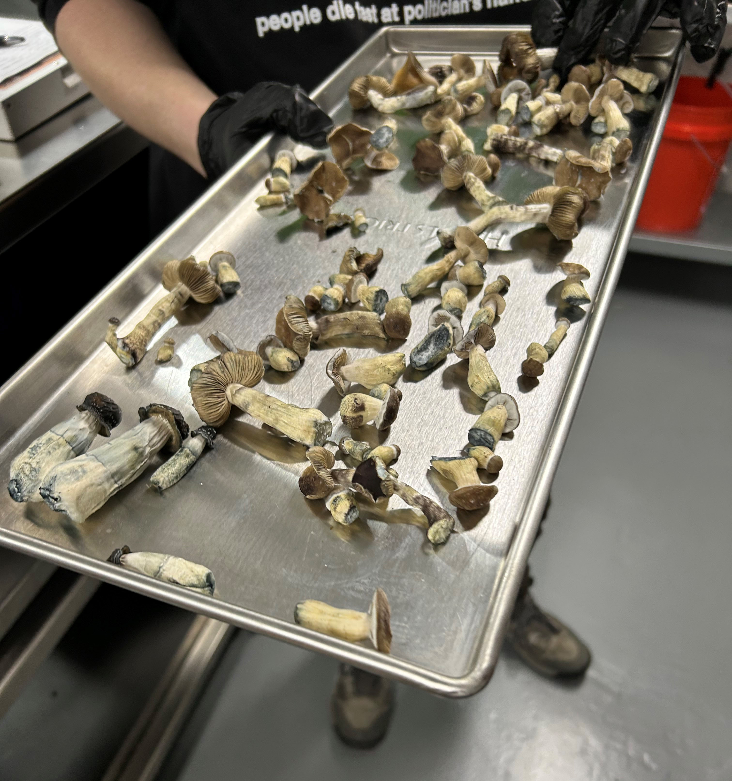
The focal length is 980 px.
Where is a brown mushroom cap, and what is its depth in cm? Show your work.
Position in the image: (219, 383)
Endpoints: (198, 416), (253, 352)
Size in the image = sqrt((253 - 198)^2 + (416 - 352)^2) = 84 px
Actual size: about 6.1 cm
Distance = focal length * actual size / size in the image = 980 * 6.1 / 84 = 71.2 cm
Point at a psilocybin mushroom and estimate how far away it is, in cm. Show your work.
Position in the image: (112, 463)
Endpoints: (50, 507), (181, 415)
Size in the image = sqrt((181 - 50)^2 + (507 - 415)^2) = 160 px
Actual size: about 10.8 cm
Distance = focal length * actual size / size in the image = 980 * 10.8 / 160 = 66.2 cm
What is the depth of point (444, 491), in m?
0.665
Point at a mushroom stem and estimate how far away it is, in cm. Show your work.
Position in the image: (282, 415)
Endpoints: (226, 390), (329, 436)
Size in the image = sqrt((329 - 226)^2 + (436 - 390)^2) = 113 px
Actual size: about 7.9 cm
Distance = focal length * actual size / size in the image = 980 * 7.9 / 113 = 68.5 cm
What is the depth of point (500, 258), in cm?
83.1
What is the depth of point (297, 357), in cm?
75.0
